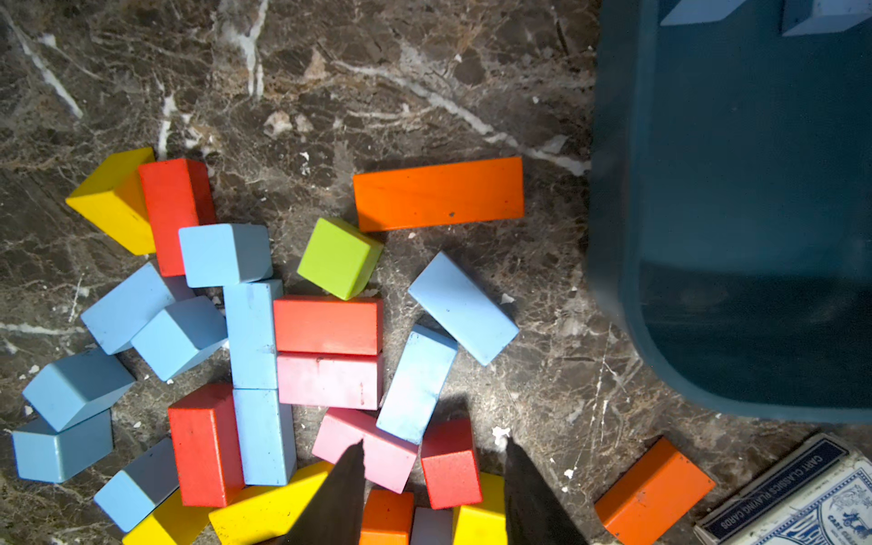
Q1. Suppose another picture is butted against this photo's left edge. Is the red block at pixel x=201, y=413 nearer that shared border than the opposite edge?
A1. yes

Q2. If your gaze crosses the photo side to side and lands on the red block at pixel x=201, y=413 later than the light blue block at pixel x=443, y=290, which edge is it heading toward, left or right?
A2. left

